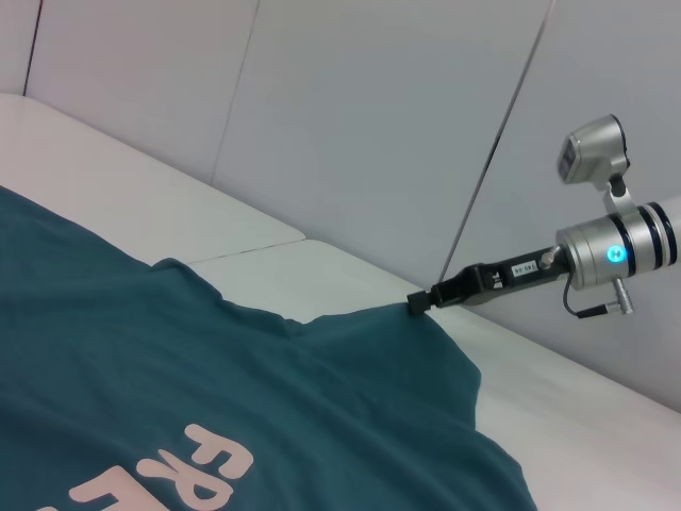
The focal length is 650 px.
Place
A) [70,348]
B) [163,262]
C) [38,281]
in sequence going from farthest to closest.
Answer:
[163,262] → [38,281] → [70,348]

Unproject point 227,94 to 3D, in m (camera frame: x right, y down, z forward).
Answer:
(-0.152, -0.238, 0.932)

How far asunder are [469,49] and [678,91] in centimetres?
23.1

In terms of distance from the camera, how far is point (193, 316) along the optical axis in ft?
1.740

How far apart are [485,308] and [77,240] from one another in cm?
48.5

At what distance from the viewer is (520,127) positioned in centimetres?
76.5

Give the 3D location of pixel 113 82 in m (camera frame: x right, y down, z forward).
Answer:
(-0.341, -0.276, 1.013)

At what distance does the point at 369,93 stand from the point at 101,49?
454 mm

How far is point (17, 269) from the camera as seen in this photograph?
50.4 centimetres

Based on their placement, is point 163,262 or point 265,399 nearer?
point 265,399

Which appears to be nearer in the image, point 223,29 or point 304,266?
point 304,266

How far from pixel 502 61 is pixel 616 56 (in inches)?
4.79

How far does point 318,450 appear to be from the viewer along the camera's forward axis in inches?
16.47

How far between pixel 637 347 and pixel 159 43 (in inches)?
30.27

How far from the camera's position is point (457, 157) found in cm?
80.3

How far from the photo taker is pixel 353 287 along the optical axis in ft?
2.483

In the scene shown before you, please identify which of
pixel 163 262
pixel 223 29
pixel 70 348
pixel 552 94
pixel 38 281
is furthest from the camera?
pixel 223 29

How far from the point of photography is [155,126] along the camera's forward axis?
0.994 m

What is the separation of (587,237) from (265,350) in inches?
10.77

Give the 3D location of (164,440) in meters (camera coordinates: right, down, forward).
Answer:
(-0.097, 0.104, 0.376)

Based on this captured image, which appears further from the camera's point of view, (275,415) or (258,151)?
(258,151)

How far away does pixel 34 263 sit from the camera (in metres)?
0.524

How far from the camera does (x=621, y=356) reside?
75.6 cm
